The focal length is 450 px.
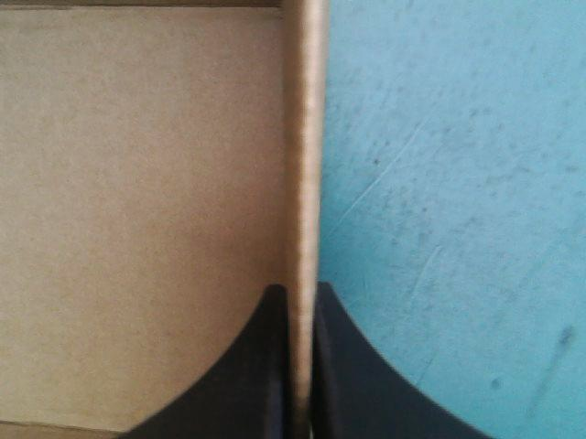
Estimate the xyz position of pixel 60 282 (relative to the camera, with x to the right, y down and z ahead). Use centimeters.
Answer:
(-9.7, 3.5, 19.2)

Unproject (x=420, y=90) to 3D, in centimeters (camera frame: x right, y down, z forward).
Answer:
(5.7, -4.8, 20.3)

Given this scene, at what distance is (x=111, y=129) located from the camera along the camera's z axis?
177mm

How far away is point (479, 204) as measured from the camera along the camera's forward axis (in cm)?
20.6

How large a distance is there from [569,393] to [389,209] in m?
0.119

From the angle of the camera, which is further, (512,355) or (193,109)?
(512,355)

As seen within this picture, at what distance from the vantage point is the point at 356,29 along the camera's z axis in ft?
0.662

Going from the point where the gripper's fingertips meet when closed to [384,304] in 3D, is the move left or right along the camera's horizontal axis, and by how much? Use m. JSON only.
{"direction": "right", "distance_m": 0.041}

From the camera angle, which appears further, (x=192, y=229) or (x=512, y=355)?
(x=512, y=355)

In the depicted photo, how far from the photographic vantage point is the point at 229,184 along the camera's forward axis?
17.7 centimetres

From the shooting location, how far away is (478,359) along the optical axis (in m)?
0.210

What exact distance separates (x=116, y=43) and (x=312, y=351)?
139mm

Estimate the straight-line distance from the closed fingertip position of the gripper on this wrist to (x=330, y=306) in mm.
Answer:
21

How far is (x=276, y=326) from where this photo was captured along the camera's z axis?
3.70 inches

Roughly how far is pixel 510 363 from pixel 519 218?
67mm

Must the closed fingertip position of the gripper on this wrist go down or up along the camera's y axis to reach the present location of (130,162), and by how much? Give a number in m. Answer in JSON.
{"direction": "up", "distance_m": 0.046}

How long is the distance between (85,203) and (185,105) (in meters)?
0.058

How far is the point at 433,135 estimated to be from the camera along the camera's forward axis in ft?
0.671

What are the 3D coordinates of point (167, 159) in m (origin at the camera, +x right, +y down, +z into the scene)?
(-0.049, -0.015, 0.177)

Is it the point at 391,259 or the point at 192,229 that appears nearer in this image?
the point at 192,229

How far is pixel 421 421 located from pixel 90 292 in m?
0.164

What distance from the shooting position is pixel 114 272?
18.8 cm

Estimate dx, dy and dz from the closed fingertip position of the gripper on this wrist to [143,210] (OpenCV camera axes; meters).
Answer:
(-0.061, -0.027, 0.060)

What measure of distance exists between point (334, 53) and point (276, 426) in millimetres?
172

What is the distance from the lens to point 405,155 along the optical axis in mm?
205
